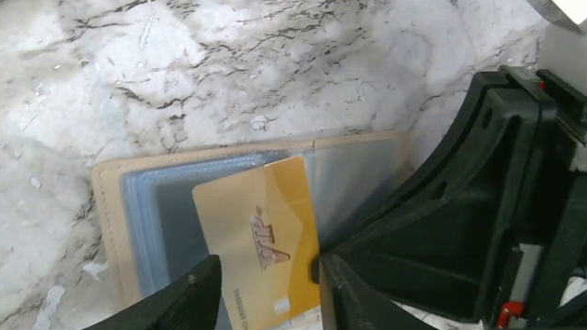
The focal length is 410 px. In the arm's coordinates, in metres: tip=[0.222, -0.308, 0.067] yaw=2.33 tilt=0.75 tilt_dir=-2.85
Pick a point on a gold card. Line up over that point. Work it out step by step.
Gold card: at (254, 210)
Spot straight below the gripper: (233, 231)
Offset right in the picture ≈ 0.011 m
Offset up in the picture ≈ 0.009 m
Picture right, in the arm's axes = (cos(yaw), sin(yaw)) = (cos(2.33), sin(2.33)) = (-0.688, 0.725)
Picture up, in the arm's axes = (-sin(yaw), cos(yaw)) = (-0.725, -0.688)
Move = offset right × picture right + offset up × picture up = 0.011 × (-0.688, 0.725) + 0.009 × (-0.725, -0.688) = (-0.014, 0.002) m
Target = tip + move = (0.222, -0.308) + (-0.014, 0.002) = (0.208, -0.306) m
Length of the move = √((-0.014)² + 0.002²) = 0.014 m
Lined up before the move (within 0.02 m)? 0.014 < 0.02, so yes
